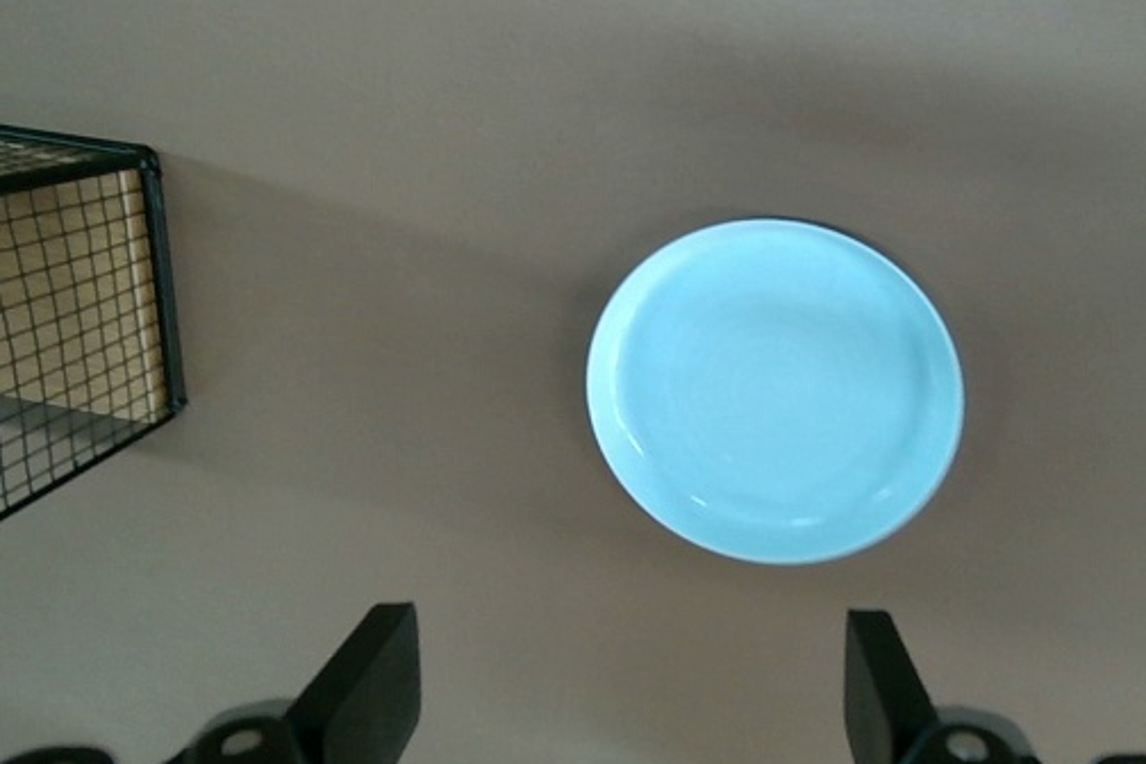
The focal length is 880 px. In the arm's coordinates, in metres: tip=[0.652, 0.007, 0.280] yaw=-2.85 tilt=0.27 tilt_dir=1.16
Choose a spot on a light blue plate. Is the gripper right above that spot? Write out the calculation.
Light blue plate: at (774, 387)
Going straight down, the gripper lands at: (770, 265)
Gap right in the picture ≈ 0.002 m
Gap up in the picture ≈ -0.065 m
Picture right, in the arm's axes = (cos(yaw), sin(yaw)) = (cos(-2.85), sin(-2.85)) = (-0.958, -0.287)
Picture up, in the arm's axes = (-sin(yaw), cos(yaw)) = (0.287, -0.958)
Move = gap right * picture right + gap up * picture up = 0.002 * (-0.958, -0.287) + (-0.065) * (0.287, -0.958) = (-0.021, 0.062) m
Target = tip + move = (0.652, 0.007) + (-0.021, 0.062) = (0.631, 0.069) m
Distance to move = sqrt((-0.021)^2 + 0.062^2) = 0.065 m
Lined up (within 0.02 m)? 0.065 >= 0.02, so no
